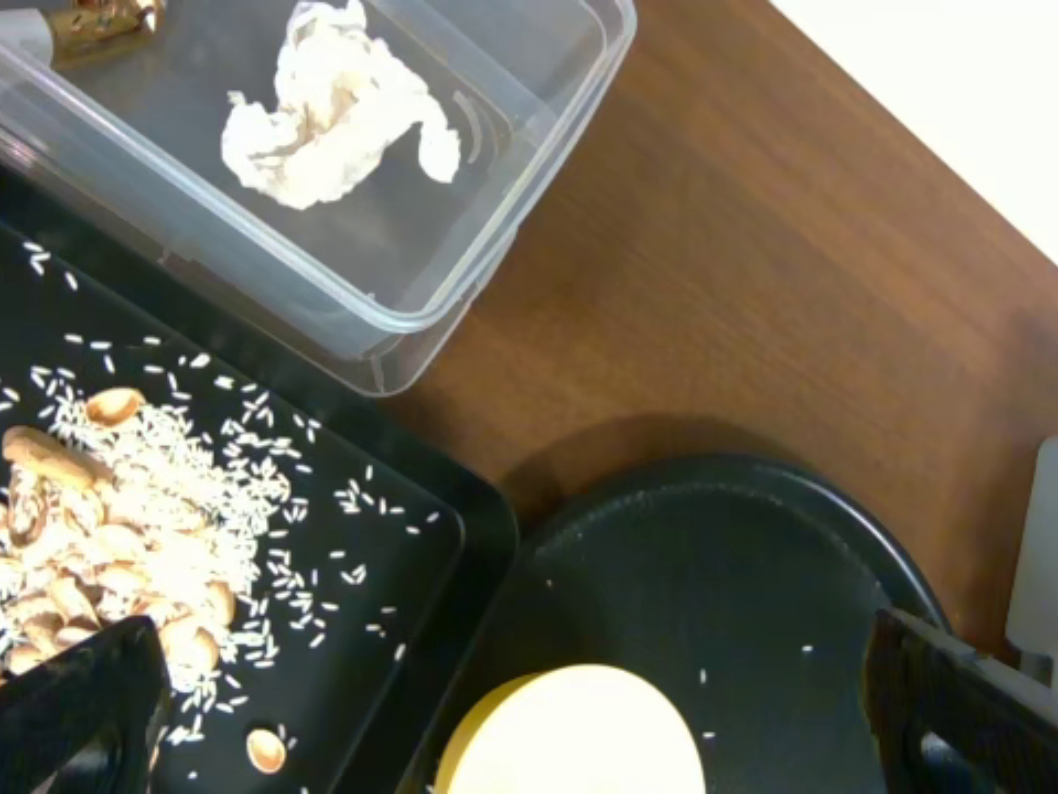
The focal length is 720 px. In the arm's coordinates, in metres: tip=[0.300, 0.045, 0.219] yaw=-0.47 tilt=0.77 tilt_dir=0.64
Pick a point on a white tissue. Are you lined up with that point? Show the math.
White tissue: at (305, 151)
Spot straight below the gripper: (298, 584)
Error right in the image ≈ -0.015 m
Error up in the image ≈ 0.173 m
Image right, in the arm's axes = (cos(yaw), sin(yaw)) = (cos(-0.47), sin(-0.47)) = (0.892, -0.453)
Image up, in the arm's axes = (-sin(yaw), cos(yaw)) = (0.453, 0.892)
Move = error right · image right + error up · image up = -0.015 · (0.892, -0.453) + 0.173 · (0.453, 0.892) = (0.065, 0.161) m
Target = tip + move = (0.300, 0.045) + (0.065, 0.161) = (0.365, 0.206) m
Distance to move = √(0.065² + 0.161²) = 0.174 m
Lined up (within 0.02 m)? 0.174 ≥ 0.02, so no
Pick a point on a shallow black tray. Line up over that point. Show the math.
Shallow black tray: at (353, 698)
Spot straight below the gripper: (298, 584)
Error right in the image ≈ 0.026 m
Error up in the image ≈ -0.047 m
Image right, in the arm's axes = (cos(yaw), sin(yaw)) = (cos(-0.47), sin(-0.47)) = (0.892, -0.453)
Image up, in the arm's axes = (-sin(yaw), cos(yaw)) = (0.453, 0.892)
Move = error right · image right + error up · image up = 0.026 · (0.892, -0.453) + (-0.047) · (0.453, 0.892) = (0.002, -0.054) m
Target = tip + move = (0.300, 0.045) + (0.002, -0.054) = (0.302, -0.009) m
Distance to move = √(0.002² + (-0.054)²) = 0.054 m
Already lined up (within 0.02 m)? 0.054 ≥ 0.02, so no
